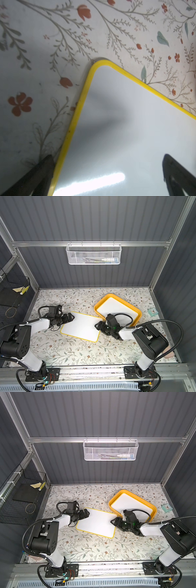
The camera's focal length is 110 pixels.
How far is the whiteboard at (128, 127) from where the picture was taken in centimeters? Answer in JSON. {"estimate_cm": 13.4}
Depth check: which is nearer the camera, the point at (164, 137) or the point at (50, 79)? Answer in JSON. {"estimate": "point at (50, 79)"}
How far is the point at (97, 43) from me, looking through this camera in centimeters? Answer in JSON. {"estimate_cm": 12.4}
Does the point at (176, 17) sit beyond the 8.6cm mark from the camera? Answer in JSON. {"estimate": true}
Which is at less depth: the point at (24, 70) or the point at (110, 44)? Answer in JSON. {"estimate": "point at (24, 70)"}
